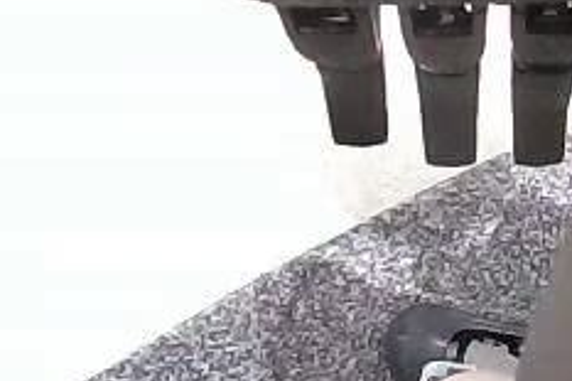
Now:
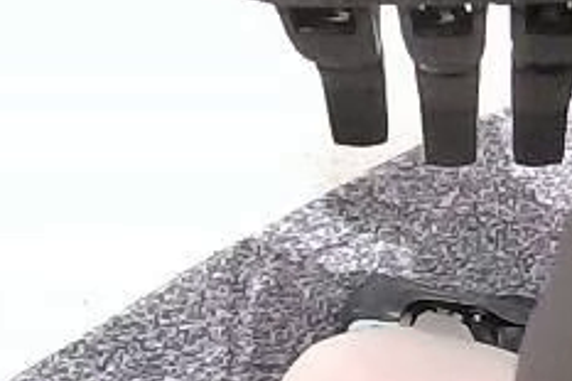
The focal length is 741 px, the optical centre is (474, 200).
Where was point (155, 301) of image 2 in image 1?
[202, 322]
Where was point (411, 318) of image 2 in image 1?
[458, 348]
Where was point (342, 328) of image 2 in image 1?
[385, 354]
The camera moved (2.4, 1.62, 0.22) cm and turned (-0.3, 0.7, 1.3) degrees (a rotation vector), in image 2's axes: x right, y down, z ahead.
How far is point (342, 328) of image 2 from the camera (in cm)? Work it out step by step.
In image 1: (385, 354)
Lens distortion: small
Corrected for the turn = (385, 354) rotated by (0.3, -0.7, -1.3) degrees = (379, 352)
Shift in x = 379 - 342 = 37 px
Pixels from centre = 379 - 474 = -95 px
Depth = (focal length * move right - pixels from centre * move ahead) / shift = (741 * 2.4 - (-95) * 0.22) / 37 = (1778.4 - (-20.9)) / 37 = 1799.3 / 37 = 48.6 cm
